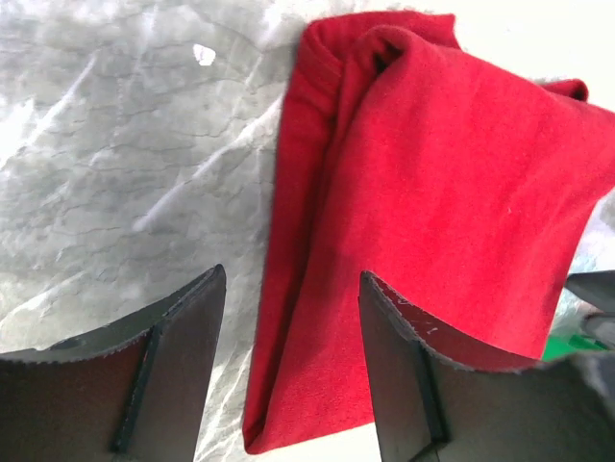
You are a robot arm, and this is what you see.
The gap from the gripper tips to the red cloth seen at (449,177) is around 3.8 inches.
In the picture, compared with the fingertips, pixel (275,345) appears lower.
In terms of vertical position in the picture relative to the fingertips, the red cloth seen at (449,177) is further up.
